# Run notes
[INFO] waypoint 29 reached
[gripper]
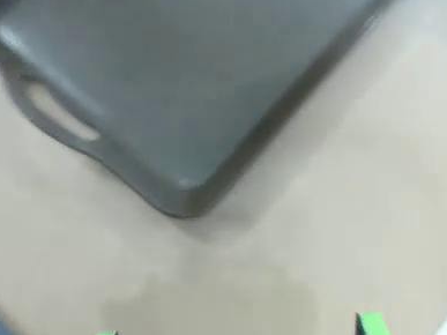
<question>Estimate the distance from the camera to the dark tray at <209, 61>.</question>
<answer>Maybe 333 millimeters.</answer>
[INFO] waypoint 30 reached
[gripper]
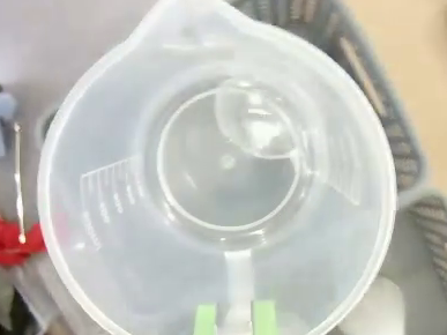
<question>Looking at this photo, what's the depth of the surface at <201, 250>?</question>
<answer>Its depth is about 188 millimeters.</answer>
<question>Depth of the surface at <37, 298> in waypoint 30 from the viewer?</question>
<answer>It's about 1410 millimeters away.</answer>
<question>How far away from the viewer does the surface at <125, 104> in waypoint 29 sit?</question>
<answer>Around 324 millimeters.</answer>
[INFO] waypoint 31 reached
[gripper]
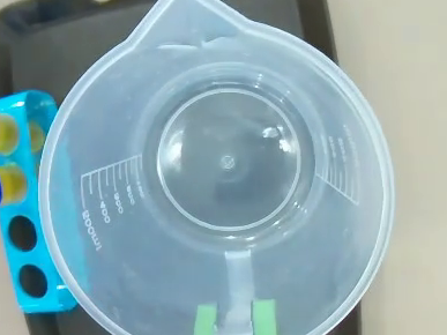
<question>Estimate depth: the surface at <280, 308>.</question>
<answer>The depth is 136 millimeters.</answer>
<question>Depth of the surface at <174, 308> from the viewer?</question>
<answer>Maybe 138 millimeters.</answer>
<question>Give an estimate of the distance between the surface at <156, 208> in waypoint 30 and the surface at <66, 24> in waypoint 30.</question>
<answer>They're about 1518 millimeters apart.</answer>
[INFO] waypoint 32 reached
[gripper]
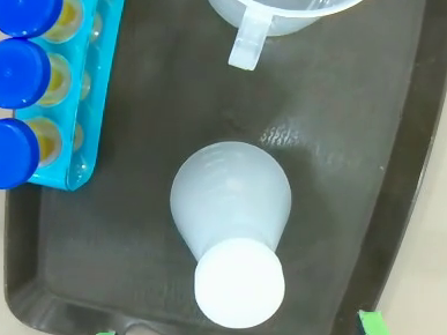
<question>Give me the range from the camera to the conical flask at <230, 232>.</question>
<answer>178 millimeters.</answer>
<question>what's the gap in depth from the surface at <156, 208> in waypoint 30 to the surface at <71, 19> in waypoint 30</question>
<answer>1286 millimeters, approximately.</answer>
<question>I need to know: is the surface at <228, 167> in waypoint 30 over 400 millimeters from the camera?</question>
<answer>no</answer>
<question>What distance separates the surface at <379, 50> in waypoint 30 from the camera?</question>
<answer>The camera is 452 millimeters from the surface at <379, 50> in waypoint 30.</answer>
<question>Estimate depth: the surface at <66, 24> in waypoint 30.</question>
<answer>Somewhere near 1473 millimeters.</answer>
